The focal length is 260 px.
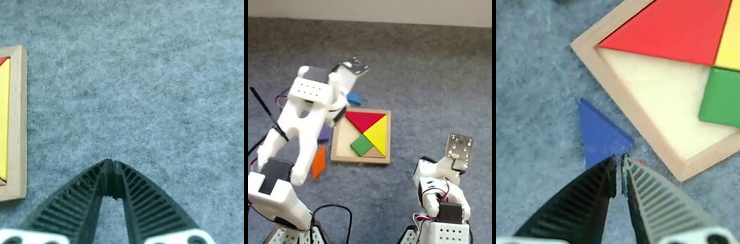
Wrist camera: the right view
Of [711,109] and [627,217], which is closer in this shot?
[711,109]

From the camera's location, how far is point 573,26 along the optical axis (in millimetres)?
158

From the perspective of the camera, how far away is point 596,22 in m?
0.156

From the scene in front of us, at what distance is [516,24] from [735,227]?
0.717 feet

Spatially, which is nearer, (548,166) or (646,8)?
(646,8)

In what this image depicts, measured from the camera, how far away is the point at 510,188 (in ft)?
0.677

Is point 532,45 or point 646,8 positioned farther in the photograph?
point 532,45

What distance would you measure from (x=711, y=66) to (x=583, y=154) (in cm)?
10.6

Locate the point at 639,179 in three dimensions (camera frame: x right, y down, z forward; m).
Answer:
(0.009, 0.025, 0.112)

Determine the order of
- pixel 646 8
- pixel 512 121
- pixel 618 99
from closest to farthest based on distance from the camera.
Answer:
pixel 646 8 → pixel 618 99 → pixel 512 121

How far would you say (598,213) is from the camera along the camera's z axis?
0.100 metres

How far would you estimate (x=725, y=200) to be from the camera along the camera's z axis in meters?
0.197

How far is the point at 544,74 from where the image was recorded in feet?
0.558

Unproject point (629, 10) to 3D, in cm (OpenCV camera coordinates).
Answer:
(0.6, -6.2, 14.4)

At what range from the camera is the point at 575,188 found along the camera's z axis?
0.104 metres

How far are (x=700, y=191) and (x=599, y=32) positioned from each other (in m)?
0.136

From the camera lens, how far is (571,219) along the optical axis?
0.290ft

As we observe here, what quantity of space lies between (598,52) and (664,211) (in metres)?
0.101

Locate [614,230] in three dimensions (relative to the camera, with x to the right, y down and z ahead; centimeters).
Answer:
(-0.3, 9.1, 21.6)

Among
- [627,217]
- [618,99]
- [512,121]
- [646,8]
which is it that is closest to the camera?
[646,8]

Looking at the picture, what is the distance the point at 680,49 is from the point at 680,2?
0.081ft

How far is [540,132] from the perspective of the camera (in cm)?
18.6

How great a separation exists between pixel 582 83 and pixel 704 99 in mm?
79
